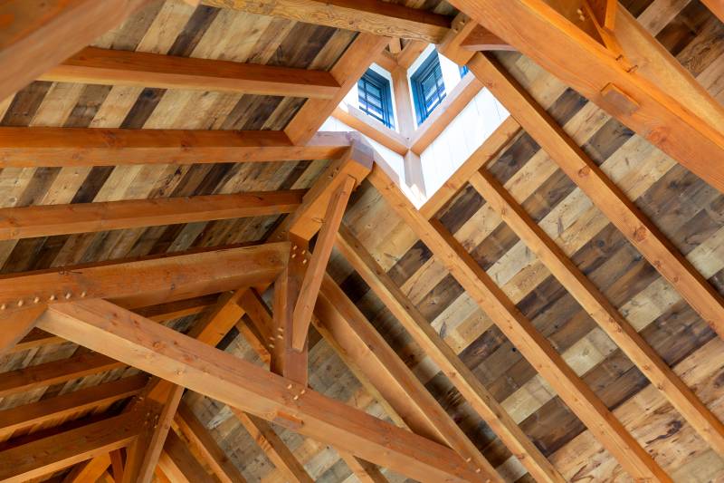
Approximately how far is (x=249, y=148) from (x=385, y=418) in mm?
2313

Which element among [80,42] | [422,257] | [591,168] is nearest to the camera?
[80,42]

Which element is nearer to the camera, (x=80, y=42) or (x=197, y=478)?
(x=80, y=42)

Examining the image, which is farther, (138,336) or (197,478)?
(197,478)

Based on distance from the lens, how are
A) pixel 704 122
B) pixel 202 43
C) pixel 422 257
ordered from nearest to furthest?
pixel 704 122 < pixel 202 43 < pixel 422 257

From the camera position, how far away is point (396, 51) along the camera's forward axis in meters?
6.29

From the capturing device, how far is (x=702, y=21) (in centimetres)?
327

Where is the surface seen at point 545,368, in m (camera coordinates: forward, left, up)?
(4.26, -1.05, -0.73)

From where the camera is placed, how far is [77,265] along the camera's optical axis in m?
3.46

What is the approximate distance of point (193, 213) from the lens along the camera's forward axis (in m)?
3.79

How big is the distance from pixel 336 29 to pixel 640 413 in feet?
8.91

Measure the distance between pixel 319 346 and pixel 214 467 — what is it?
4.49 ft

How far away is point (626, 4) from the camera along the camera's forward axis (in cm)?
330

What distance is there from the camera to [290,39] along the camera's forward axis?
329 cm

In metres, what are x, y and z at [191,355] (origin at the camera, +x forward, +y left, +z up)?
(3.56, 0.82, -0.55)

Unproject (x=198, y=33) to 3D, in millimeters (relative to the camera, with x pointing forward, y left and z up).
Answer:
(2947, 648, 822)

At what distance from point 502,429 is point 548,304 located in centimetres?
86

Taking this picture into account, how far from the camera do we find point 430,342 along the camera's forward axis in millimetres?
4555

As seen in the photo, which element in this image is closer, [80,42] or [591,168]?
[80,42]

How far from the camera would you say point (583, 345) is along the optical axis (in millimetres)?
4242

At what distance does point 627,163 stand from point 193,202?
221 cm

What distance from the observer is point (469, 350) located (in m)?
4.59

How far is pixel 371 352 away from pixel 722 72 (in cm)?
247
